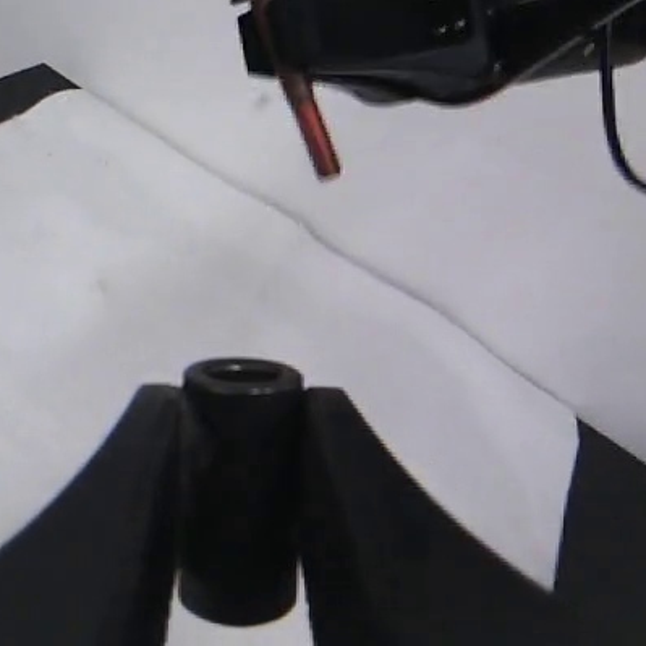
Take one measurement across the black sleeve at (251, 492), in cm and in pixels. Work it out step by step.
True size ≈ 1.6 cm
Endpoints: (183, 491), (298, 493)
Apparent size = √((298 - 183)² + (493 - 491)²) = 115 px
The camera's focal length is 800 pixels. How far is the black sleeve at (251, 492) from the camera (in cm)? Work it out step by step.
Distance = focal length × true size / apparent size = 800 × 1.6 / 115 = 11.1 cm
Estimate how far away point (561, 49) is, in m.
0.26
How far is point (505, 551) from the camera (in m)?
0.57
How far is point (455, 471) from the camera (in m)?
0.61
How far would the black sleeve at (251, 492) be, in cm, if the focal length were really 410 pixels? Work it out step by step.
Distance = focal length × true size / apparent size = 410 × 1.6 / 115 = 5.7 cm
